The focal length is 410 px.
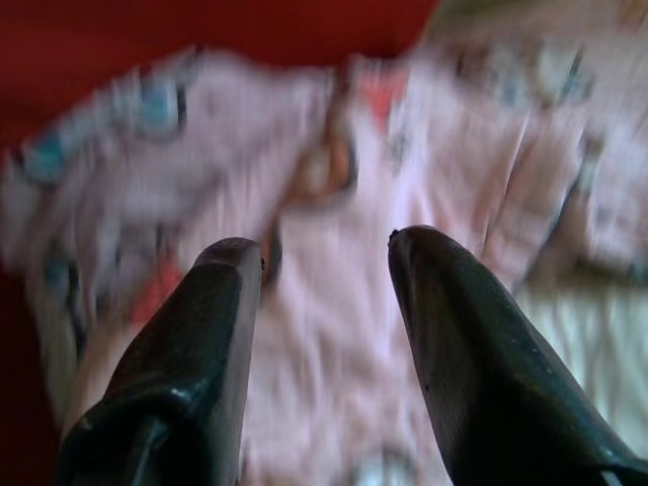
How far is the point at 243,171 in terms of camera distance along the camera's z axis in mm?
354

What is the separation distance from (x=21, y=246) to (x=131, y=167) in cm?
13.6

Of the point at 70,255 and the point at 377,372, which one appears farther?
the point at 70,255

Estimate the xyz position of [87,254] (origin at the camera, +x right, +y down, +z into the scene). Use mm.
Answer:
(-204, 14, 357)

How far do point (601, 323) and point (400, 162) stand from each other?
9.55 inches

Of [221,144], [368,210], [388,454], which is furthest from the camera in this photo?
[221,144]

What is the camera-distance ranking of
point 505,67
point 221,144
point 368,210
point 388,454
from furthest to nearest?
point 505,67 > point 221,144 > point 368,210 > point 388,454

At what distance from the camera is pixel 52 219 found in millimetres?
370

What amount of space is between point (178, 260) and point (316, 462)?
0.572ft

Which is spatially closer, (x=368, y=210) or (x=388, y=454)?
(x=388, y=454)

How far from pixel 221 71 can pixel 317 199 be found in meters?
0.218

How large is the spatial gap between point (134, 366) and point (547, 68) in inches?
27.68

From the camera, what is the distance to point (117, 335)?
0.297m

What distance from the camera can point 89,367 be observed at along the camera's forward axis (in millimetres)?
334

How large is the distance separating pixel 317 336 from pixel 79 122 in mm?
292

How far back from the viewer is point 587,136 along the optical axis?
1.232 ft

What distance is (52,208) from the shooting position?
36.9cm

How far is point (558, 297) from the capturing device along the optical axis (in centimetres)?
39.1

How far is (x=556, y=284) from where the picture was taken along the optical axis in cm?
39.9

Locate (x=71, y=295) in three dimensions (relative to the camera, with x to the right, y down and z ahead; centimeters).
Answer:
(-22.3, 5.1, 36.4)

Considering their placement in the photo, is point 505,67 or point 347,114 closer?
point 347,114

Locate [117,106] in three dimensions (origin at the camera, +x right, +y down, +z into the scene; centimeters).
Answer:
(-18.6, -12.2, 37.5)

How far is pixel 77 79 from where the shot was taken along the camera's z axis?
13.87 inches
